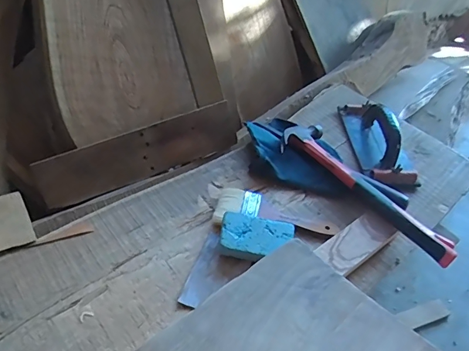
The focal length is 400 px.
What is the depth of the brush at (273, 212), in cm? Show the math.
Edges: (212, 215), (339, 228)
Real span parallel to the image plane: about 19.2 cm
Span in pixels = sqrt((339 - 212)^2 + (228 - 215)^2) = 128 px
Depth = focal length * real span / span in pixels = 400 * 19.2 / 128 = 60.0 cm
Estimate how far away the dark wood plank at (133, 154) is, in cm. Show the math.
Edges: (38, 189), (237, 122)
Real span parallel to the image plane: about 36.1 cm
Span in pixels = sqrt((237 - 38)^2 + (189 - 122)^2) = 210 px
Depth = focal length * real span / span in pixels = 400 * 36.1 / 210 = 68.8 cm
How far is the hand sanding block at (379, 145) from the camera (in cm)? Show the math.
Edges: (368, 101), (402, 186)
Real span parallel to the image plane: about 17.1 cm
Span in pixels = sqrt((402 - 368)^2 + (186 - 101)^2) = 92 px
Depth = focal length * real span / span in pixels = 400 * 17.1 / 92 = 74.3 cm
